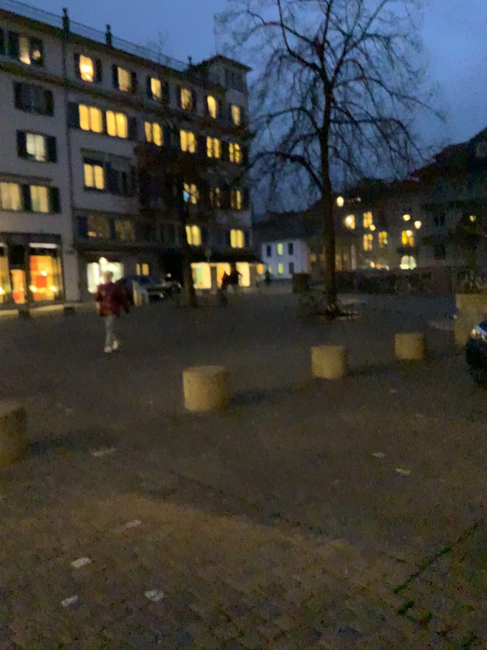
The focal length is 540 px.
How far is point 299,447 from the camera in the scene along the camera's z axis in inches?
180

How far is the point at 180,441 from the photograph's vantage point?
15.5ft

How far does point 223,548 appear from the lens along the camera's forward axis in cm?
279

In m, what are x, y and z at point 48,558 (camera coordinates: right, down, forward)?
(-0.97, 1.20, 2.72)

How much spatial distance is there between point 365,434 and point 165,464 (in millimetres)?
1850

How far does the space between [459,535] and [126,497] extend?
6.51 feet

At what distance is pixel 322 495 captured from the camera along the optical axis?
3.53m

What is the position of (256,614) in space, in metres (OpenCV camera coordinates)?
(0.06, 1.21, 2.22)

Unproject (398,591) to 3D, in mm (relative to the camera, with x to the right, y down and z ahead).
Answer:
(683, 1199, 2387)

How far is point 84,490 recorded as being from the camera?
3631 millimetres

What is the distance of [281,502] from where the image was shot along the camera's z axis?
11.2 feet

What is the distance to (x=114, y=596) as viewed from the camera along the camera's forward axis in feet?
7.73

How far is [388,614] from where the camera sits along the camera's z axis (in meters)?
2.23

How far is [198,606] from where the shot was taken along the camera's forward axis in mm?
2271
